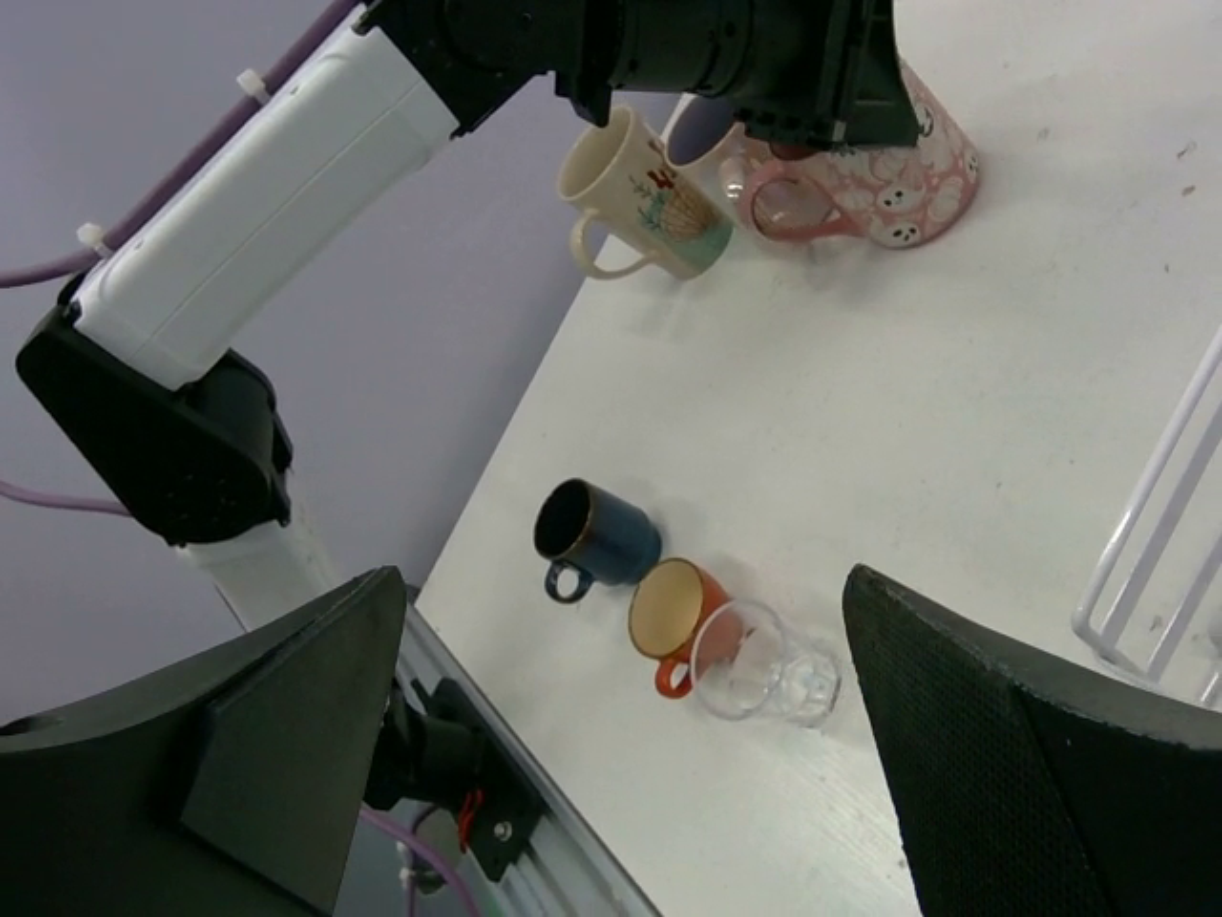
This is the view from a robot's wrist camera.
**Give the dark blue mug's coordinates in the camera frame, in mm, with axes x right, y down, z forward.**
[-19, 46, 524]

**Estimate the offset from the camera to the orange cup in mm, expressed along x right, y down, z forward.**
[27, 90, 462]

